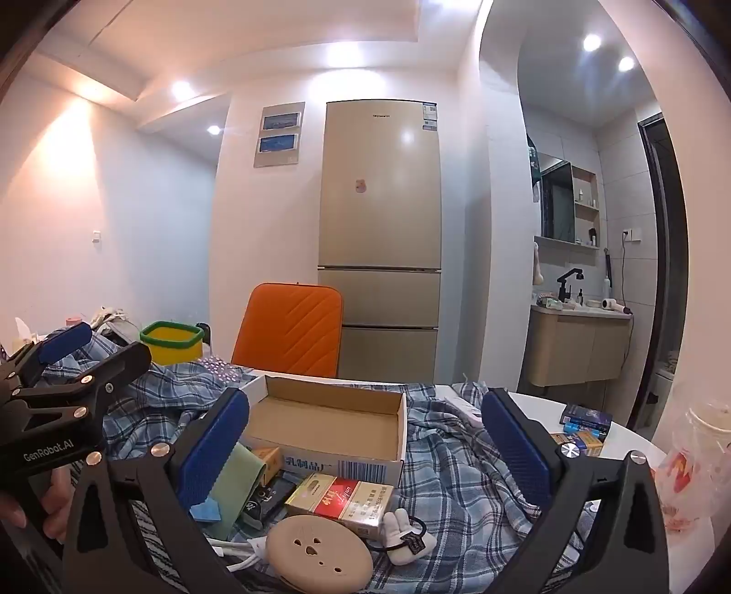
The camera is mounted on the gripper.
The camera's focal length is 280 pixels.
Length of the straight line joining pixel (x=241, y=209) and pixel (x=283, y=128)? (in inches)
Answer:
The distance is about 25.5 in.
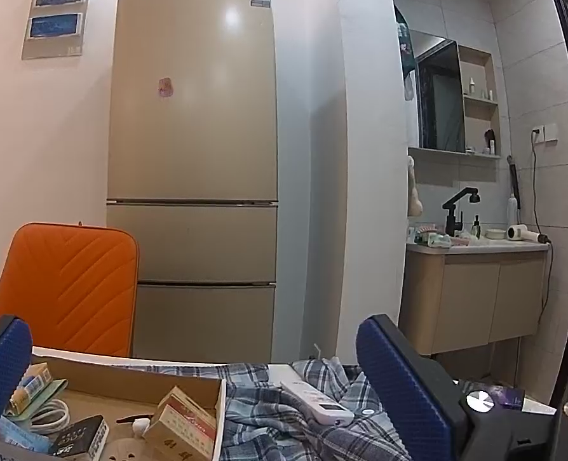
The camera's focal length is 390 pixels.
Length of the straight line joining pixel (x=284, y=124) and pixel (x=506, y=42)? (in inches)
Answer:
The distance is about 59.6 in.
